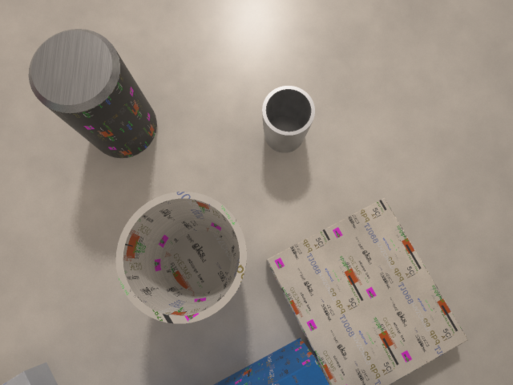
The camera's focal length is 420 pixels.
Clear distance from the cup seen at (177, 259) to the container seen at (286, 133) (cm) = 8
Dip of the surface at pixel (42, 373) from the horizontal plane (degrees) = 90
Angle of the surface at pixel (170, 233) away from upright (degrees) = 11
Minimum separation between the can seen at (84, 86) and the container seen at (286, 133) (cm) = 10
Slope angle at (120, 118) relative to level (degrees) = 90
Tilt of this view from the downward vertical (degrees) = 12
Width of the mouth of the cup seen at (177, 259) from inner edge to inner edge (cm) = 8
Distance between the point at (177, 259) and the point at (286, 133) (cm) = 15
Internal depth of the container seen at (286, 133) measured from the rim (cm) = 6
